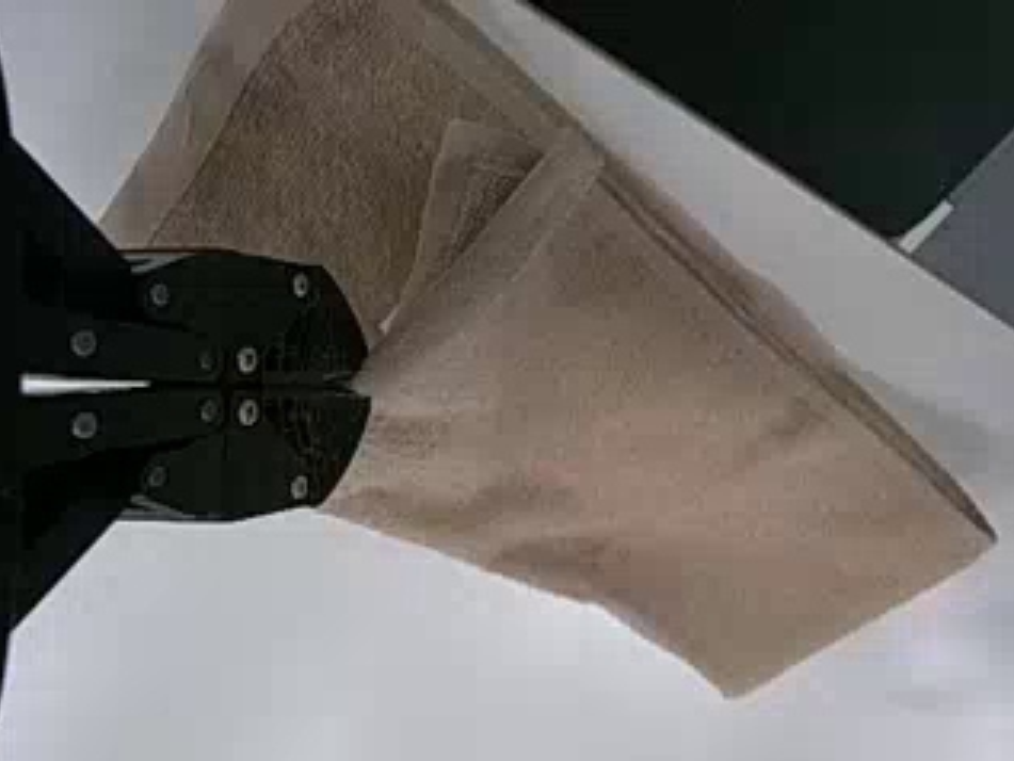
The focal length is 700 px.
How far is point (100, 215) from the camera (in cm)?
24.9
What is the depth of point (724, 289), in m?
0.282
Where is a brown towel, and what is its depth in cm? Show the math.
Pixel: (570, 484)
Edge pixels: (188, 84), (827, 641)
Span in the image = sqrt((827 - 188)^2 + (641 - 84)^2) = 848 px
True span ≈ 39.9 cm
Distance from the camera = focal length * true span / span in the image = 700 * 39.9 / 848 = 32.9 cm
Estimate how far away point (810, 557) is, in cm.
36.7
